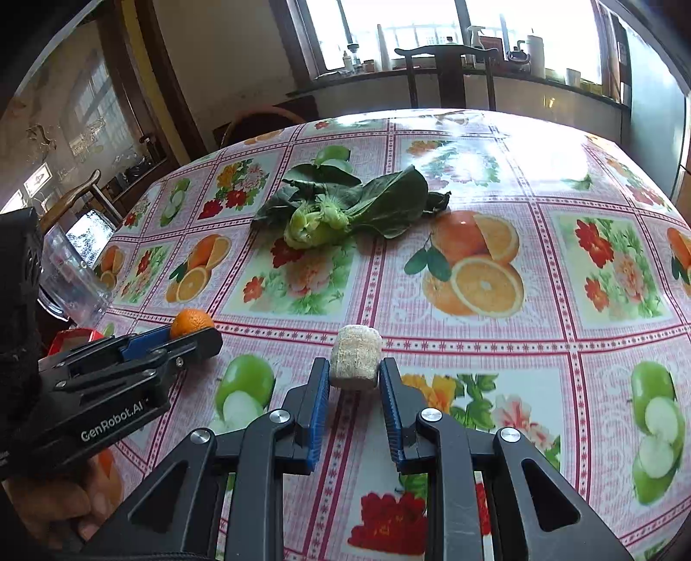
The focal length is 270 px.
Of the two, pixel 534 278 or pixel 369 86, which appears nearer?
pixel 534 278

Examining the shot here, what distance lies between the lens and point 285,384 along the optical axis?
13.7 centimetres

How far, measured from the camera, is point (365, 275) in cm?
17.4

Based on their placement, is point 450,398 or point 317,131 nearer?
point 450,398

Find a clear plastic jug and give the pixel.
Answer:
(76, 276)

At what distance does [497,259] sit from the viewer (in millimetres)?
154

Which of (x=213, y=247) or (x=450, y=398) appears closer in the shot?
(x=450, y=398)

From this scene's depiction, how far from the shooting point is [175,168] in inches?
46.60

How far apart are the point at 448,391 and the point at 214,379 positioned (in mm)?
138

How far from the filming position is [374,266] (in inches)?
7.00

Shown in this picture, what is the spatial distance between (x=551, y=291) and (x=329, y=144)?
0.268m

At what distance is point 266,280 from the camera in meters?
0.195

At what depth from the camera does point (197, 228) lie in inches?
10.75

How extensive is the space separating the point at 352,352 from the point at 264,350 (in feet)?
0.227

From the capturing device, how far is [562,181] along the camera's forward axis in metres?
0.167

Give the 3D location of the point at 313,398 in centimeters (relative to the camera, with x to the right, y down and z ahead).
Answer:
(-1.4, 3.7, 9.0)

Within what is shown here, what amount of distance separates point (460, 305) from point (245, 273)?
16.5 cm

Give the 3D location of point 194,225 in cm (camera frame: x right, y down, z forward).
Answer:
(-19.5, -8.9, 27.9)
